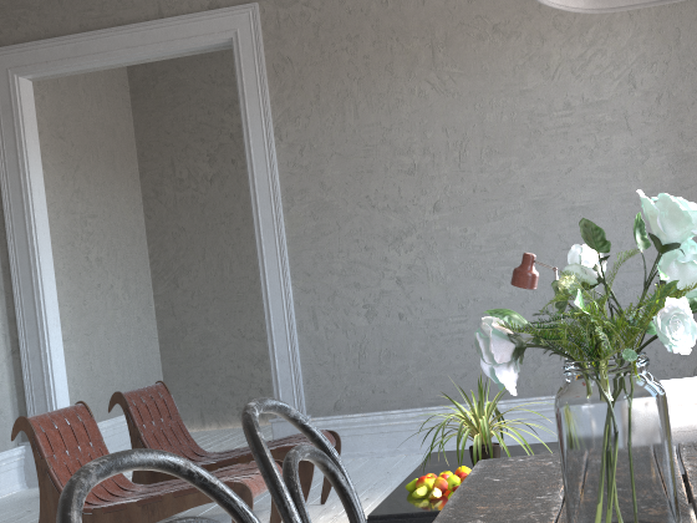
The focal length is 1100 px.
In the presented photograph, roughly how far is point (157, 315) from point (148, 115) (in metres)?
1.78

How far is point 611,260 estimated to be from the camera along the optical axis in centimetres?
660

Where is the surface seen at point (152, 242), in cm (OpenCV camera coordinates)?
(-174, -17, 989)

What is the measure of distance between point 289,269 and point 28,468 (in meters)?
2.27

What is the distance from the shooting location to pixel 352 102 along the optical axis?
7.00 metres

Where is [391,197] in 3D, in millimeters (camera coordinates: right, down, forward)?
(272, -403, 6944)

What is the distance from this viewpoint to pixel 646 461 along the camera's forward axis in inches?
48.6

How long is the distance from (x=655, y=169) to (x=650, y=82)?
0.52m

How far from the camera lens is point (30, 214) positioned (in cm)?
754

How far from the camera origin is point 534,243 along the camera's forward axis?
22.0 feet

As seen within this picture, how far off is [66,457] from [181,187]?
538cm

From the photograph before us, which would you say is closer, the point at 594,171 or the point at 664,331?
the point at 664,331

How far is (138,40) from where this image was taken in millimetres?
7336

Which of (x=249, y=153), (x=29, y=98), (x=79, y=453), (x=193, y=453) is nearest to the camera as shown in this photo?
(x=79, y=453)

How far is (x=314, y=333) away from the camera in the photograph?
278 inches

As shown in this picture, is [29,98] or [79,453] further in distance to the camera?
[29,98]

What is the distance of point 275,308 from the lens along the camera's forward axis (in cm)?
711

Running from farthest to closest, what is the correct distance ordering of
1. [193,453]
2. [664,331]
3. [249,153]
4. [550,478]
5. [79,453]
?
1. [249,153]
2. [193,453]
3. [79,453]
4. [550,478]
5. [664,331]

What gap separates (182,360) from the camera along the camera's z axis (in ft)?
32.2

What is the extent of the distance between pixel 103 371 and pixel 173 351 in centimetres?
109

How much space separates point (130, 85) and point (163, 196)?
1.03 m

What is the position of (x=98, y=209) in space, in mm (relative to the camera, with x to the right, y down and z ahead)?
(-2028, -418, 9095)

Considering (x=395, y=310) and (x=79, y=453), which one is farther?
(x=395, y=310)
